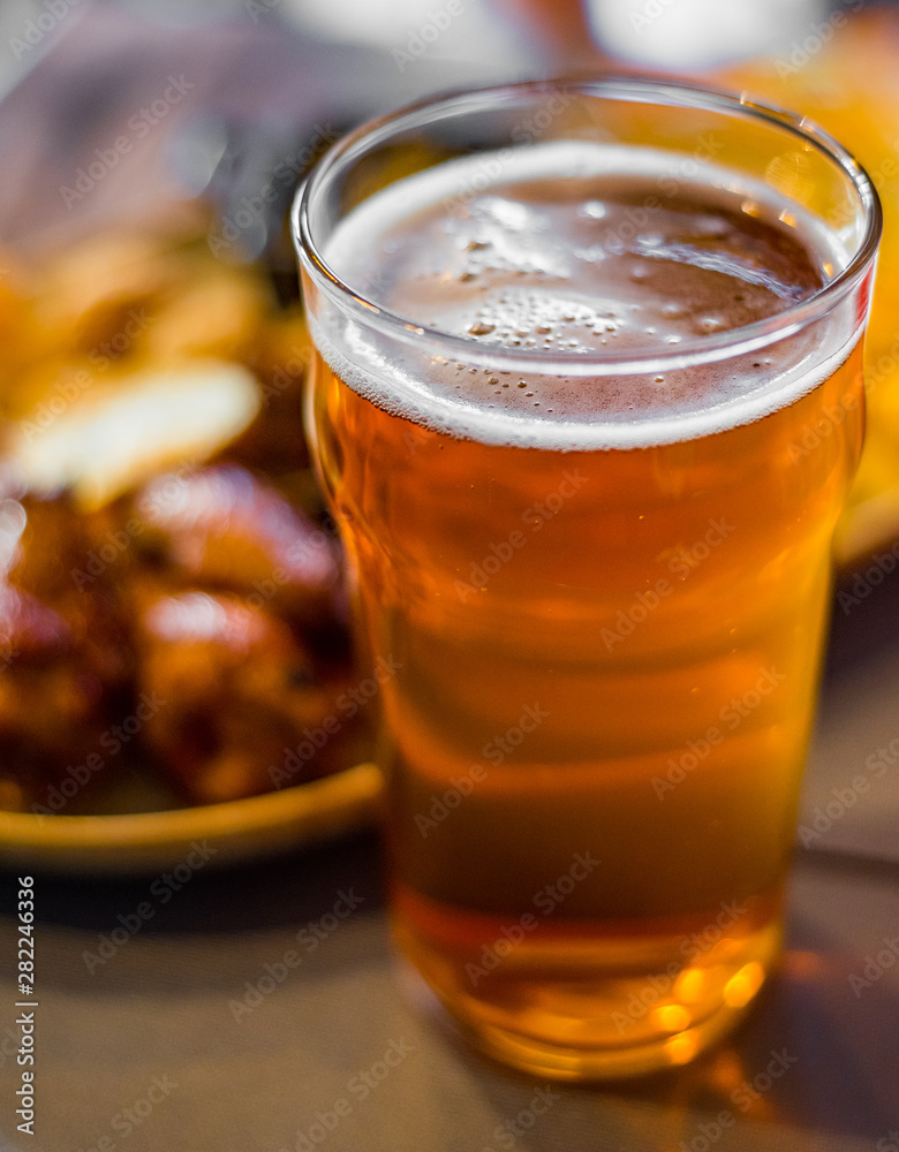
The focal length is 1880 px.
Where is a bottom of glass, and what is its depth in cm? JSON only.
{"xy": [595, 998], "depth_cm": 31.3}
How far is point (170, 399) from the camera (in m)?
0.409
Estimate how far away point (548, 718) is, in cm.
28.5
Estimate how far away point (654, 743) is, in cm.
28.7
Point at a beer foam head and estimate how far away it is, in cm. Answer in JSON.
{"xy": [579, 298], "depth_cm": 28.2}
